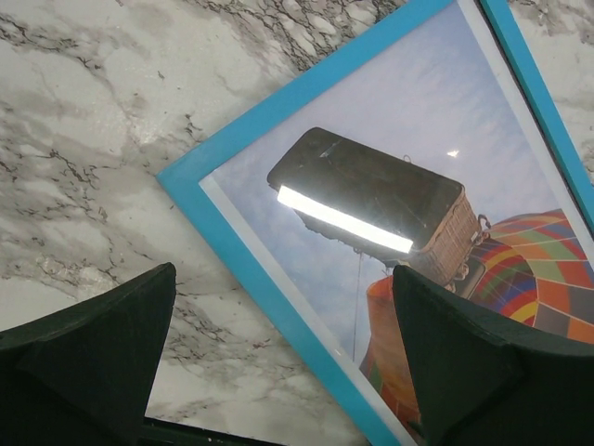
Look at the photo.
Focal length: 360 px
which farther the surface at (52, 101) or the surface at (539, 116):
the surface at (539, 116)
estimated 3D distance, the surface at (60, 405) to the surface at (539, 116):
16.4 inches
the surface at (456, 105) depth estimate:
12.8 inches
the surface at (349, 322) camera distance:
12.0 inches
distance from camera to the surface at (496, 73):
13.2 inches
Euclidean distance the surface at (52, 101) to the surface at (496, 73):
14.4 inches
distance from the surface at (456, 105) to the surface at (471, 50):
2.1 inches
more remote of the surface at (60, 405) and the surface at (471, 50):
the surface at (471, 50)
